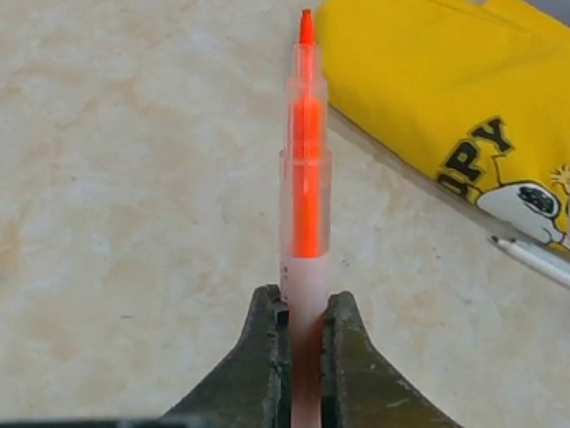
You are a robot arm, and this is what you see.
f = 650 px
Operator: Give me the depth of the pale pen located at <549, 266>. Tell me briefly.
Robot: The pale pen located at <549, 266> sits about 500 millimeters away.
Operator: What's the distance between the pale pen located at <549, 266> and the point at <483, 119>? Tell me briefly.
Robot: Straight line: 127 millimeters.
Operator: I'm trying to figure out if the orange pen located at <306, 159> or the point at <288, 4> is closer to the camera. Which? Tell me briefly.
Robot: I'd say the orange pen located at <306, 159>.
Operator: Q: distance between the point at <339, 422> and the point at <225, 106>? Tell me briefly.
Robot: ~461 millimeters
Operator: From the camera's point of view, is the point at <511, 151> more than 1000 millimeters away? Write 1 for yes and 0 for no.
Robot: 0
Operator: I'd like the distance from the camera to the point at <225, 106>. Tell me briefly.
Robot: The point at <225, 106> sits about 522 millimeters away.
